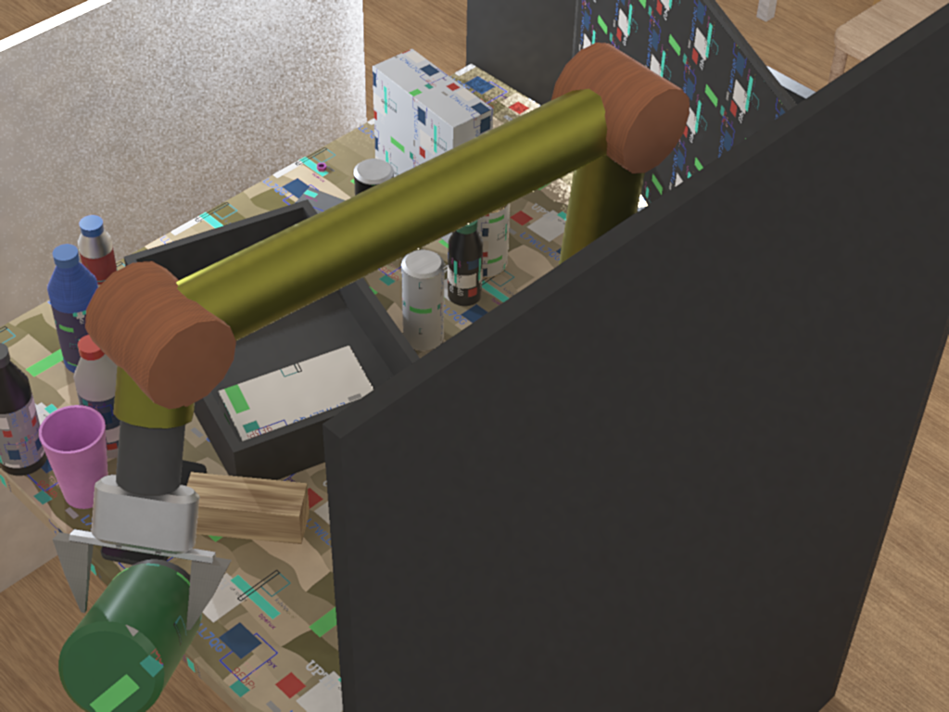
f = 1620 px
<question>The block located at x=250, y=508 — depth? Tell me briefly.</question>
<answer>The block located at x=250, y=508 sits 6.0 feet from the camera.</answer>
<question>What distance separates the bottle located at x=465, y=265 from the camera? Answer in a sentence.</question>
<answer>The camera is separated from the bottle located at x=465, y=265 by 6.9 feet.</answer>
<question>How far is the can located at x=423, y=299 from me, looking through this camera? Answer in a sentence.</question>
<answer>Seen from the camera, the can located at x=423, y=299 lies at a depth of 6.6 feet.</answer>
<question>What depth does the camera see the spot at pixel x=398, y=390 at? Answer in a sentence.</question>
<answer>The camera's distance to the spot at pixel x=398, y=390 comes out to 4.0 feet.</answer>
<question>For this image, determine the depth of the spot at pixel x=223, y=457. Answer in a sentence.</question>
<answer>Judging by eye, the spot at pixel x=223, y=457 is 6.3 feet from the camera.</answer>
<question>At what distance from the camera does the spot at pixel x=0, y=707 appear? Answer in a sentence.</question>
<answer>In camera coordinates, the spot at pixel x=0, y=707 has a depth of 8.8 feet.</answer>
<question>Which is closest to the camera between the spot at pixel x=366, y=698 and the spot at pixel x=367, y=368? Answer in a sentence.</question>
<answer>From the camera's viewpoint, the closer of the spot at pixel x=366, y=698 and the spot at pixel x=367, y=368 is the spot at pixel x=366, y=698.</answer>
